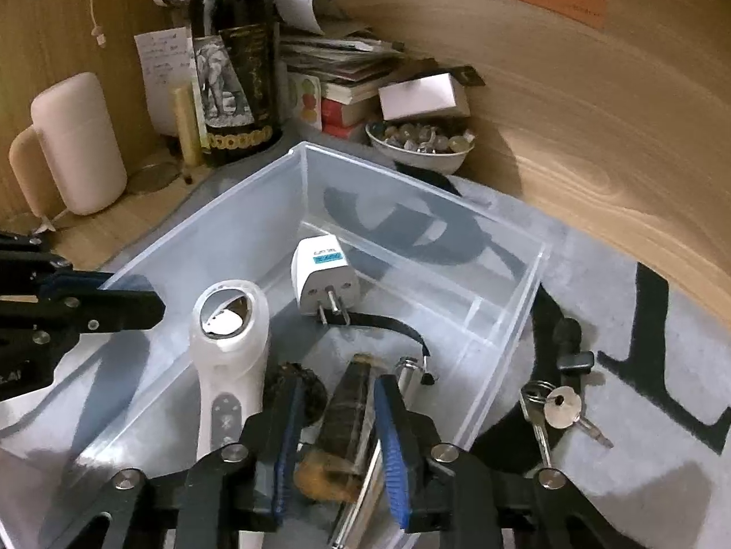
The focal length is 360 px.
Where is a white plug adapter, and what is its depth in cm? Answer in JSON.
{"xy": [323, 278], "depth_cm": 19.3}
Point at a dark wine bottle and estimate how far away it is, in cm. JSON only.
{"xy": [231, 45], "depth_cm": 22.0}
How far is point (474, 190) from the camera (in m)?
0.30
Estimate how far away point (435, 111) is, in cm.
28.0
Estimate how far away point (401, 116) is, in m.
0.30
